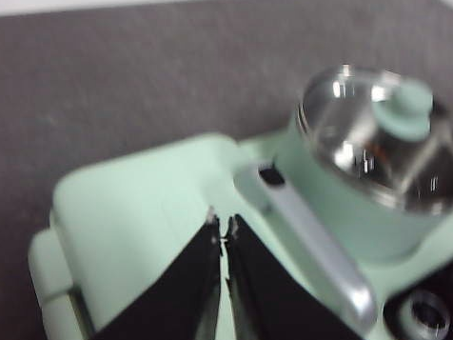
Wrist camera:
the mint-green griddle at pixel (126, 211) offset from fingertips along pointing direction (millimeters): 174
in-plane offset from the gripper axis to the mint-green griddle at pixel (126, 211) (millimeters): left by 75, down by 102
